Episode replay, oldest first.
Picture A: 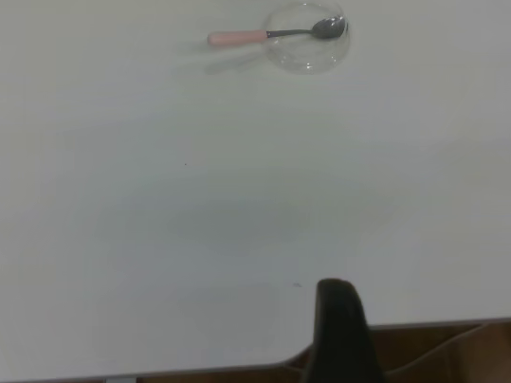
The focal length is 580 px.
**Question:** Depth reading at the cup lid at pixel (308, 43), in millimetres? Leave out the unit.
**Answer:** 566

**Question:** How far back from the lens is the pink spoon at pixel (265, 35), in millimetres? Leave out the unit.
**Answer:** 569

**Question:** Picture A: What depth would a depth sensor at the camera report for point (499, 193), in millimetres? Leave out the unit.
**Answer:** 499

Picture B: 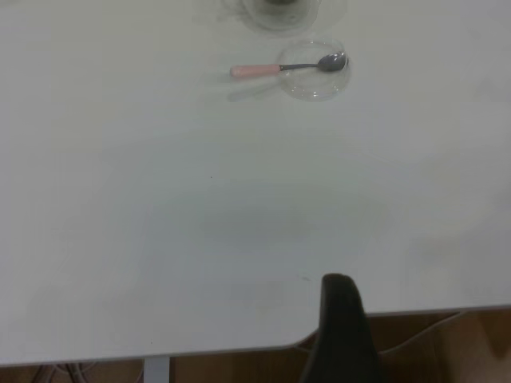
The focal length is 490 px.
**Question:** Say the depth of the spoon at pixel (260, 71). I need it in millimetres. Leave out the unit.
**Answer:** 569

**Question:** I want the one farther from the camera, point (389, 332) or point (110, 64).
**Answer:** point (389, 332)

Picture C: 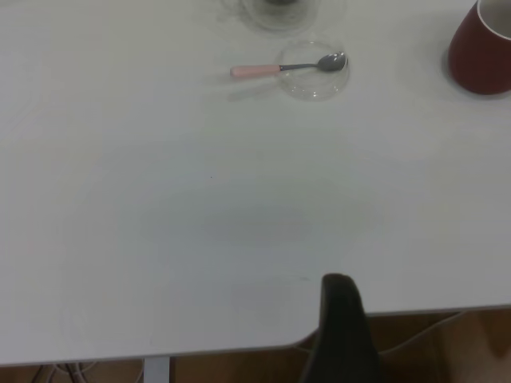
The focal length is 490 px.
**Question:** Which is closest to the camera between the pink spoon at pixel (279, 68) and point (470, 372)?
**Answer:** pink spoon at pixel (279, 68)

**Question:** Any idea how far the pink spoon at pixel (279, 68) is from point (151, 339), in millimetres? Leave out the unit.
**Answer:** 328

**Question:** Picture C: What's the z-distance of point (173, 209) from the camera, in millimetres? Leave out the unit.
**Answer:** 495

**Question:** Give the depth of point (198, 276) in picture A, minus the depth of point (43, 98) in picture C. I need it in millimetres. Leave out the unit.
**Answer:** -92

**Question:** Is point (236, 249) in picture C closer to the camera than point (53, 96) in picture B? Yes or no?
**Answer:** Yes

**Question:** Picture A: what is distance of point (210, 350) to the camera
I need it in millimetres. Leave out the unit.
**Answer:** 442

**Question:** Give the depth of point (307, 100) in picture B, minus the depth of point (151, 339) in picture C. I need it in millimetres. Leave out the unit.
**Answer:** 111

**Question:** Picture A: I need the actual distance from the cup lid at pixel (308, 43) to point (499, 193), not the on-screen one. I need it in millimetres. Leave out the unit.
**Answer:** 222

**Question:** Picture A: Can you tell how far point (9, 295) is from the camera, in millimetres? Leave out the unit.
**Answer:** 459

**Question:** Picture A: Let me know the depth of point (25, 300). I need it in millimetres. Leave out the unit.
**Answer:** 457

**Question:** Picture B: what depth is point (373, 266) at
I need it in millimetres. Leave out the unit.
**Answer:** 467

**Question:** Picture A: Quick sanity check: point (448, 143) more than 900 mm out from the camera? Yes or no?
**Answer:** No

